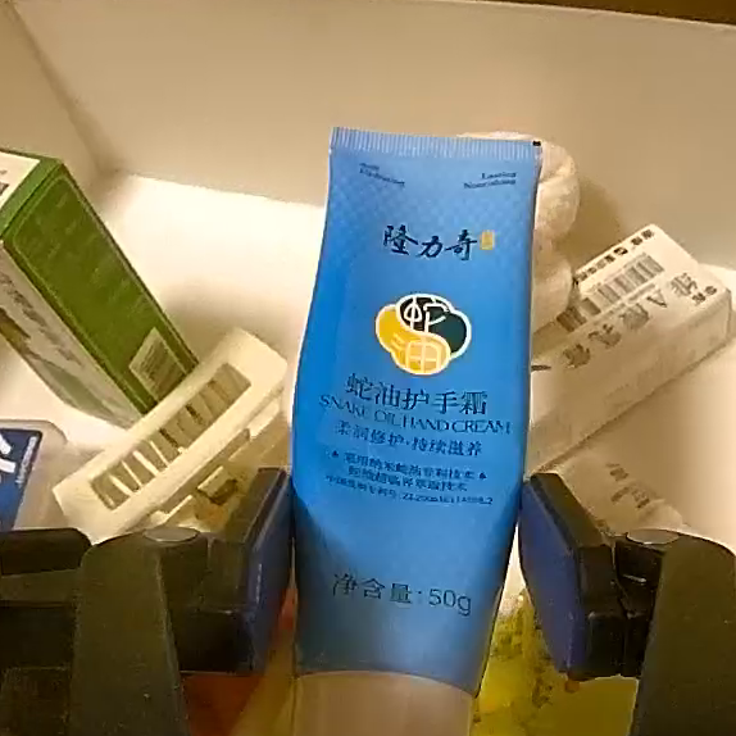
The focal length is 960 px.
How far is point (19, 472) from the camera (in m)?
0.288
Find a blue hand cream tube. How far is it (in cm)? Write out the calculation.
Location: (413, 371)
Edges: (292, 441), (525, 454)
Span in pixels = √((525 - 292)² + (454 - 441)²) = 233 px
Real span ≈ 3.6 cm
Depth = focal length × real span / span in pixels = 960 × 3.6 / 233 = 14.8 cm
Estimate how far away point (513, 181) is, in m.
0.180
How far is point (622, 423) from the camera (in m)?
0.292
